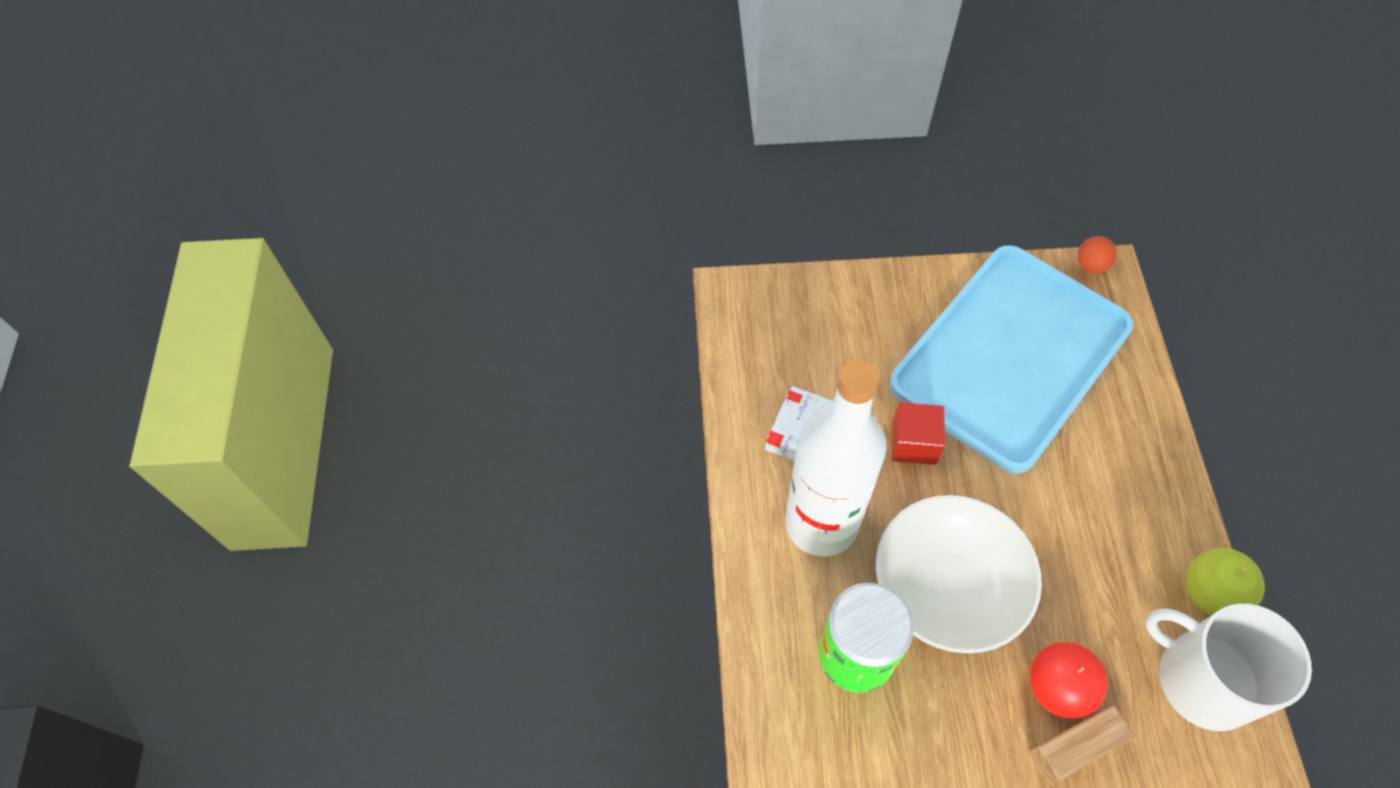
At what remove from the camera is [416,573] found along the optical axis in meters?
2.005

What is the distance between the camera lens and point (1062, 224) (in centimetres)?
240.4

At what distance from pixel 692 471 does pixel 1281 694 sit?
1.315 m

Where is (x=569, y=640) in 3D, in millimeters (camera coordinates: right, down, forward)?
(-248, 469, 1938)

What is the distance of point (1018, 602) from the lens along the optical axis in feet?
3.244

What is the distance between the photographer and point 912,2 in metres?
2.172

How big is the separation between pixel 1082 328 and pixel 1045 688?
1.420 ft

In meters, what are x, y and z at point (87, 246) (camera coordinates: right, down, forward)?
(-1.443, -0.347, 2.399)

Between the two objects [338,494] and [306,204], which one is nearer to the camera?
[338,494]

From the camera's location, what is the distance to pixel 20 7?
2795mm

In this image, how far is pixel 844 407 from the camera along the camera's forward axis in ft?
2.651

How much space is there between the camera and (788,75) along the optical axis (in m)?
2.332

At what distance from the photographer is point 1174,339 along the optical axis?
7.376 ft

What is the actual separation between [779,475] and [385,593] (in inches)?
46.63

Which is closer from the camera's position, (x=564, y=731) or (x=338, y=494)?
(x=564, y=731)

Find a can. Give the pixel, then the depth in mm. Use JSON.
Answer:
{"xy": [865, 637], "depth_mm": 883}

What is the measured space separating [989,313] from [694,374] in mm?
1103

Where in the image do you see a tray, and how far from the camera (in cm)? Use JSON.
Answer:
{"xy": [1012, 357], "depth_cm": 114.1}

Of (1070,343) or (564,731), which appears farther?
(564,731)
